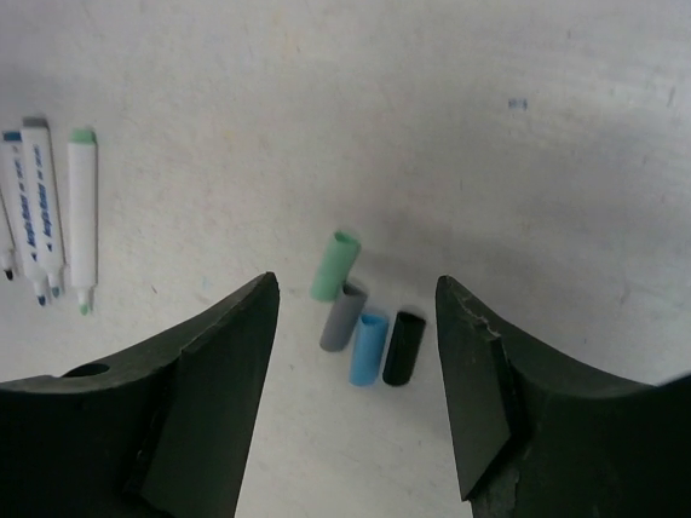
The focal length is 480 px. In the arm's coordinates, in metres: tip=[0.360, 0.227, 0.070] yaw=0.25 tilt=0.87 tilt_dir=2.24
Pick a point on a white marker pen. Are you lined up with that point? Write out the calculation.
White marker pen: pixel (42, 194)
Spot straight below the gripper: (416, 261)
Gap right in the picture ≈ -0.239 m
Gap up in the picture ≈ 0.023 m
Picture right, in the arm's axes = (cos(yaw), sin(yaw)) = (cos(0.25), sin(0.25)) = (0.969, 0.247)
Picture up, in the arm's axes = (-sin(yaw), cos(yaw)) = (-0.247, 0.969)
Move = gap right × picture right + gap up × picture up = -0.239 × (0.969, 0.247) + 0.023 × (-0.247, 0.969) = (-0.237, -0.037) m
Target = tip + move = (0.360, 0.227) + (-0.237, -0.037) = (0.123, 0.190) m
Length of the move = √((-0.237)² + (-0.037)²) = 0.240 m
Lined up (within 0.02 m)? 0.240 ≥ 0.02, so no
